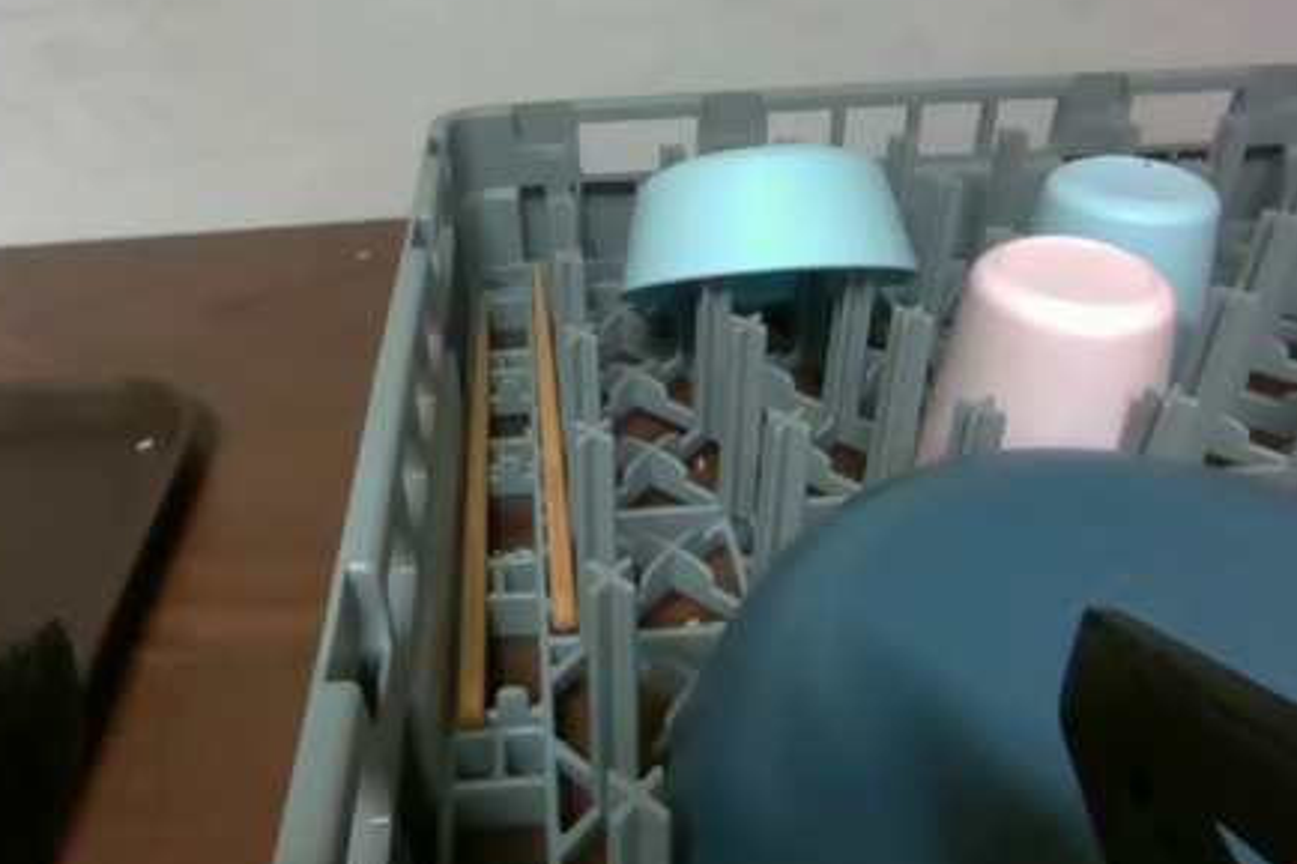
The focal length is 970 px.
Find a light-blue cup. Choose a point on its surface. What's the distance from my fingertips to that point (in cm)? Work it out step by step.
Where the fingertips would meet: pixel (569, 699), depth ~ 9.5 cm
Light-blue cup: pixel (1128, 201), depth ~ 32.9 cm
Forward = object depth - fingertip depth = 32.9 - 9.5 = 23.4 cm
Right of the fingertips ~ 19.0 cm
Down from the fingertips ~ -8.3 cm
Straight-line distance = sqrt(forward**2 + right**2 + down**2) = sqrt(23.4**2 + 19.0**2 + (-8.3)**2) = 31.3 cm
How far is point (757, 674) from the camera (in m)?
0.19
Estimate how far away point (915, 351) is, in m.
0.31
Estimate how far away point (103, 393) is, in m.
0.43
